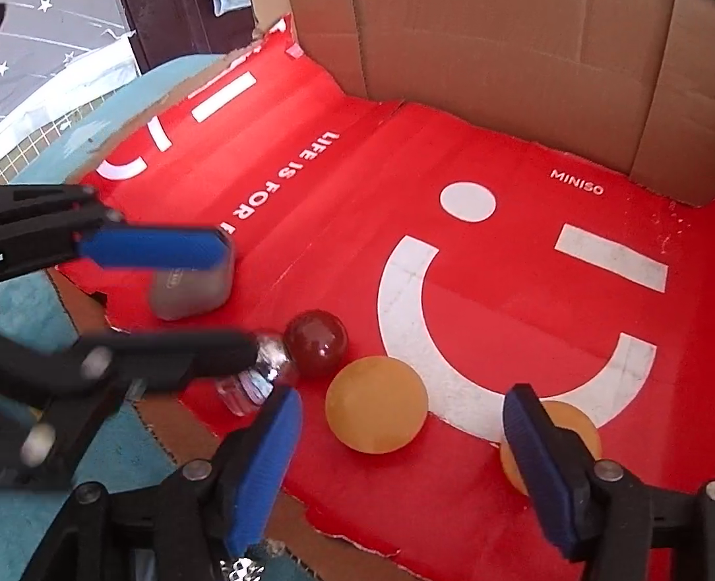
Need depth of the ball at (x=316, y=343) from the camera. about 15.7 cm
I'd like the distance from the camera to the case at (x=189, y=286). about 18.9 cm
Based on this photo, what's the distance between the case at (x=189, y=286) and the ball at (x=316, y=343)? about 7.8 cm
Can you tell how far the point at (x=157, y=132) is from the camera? about 24.5 cm
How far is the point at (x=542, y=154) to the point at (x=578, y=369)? about 15.3 cm
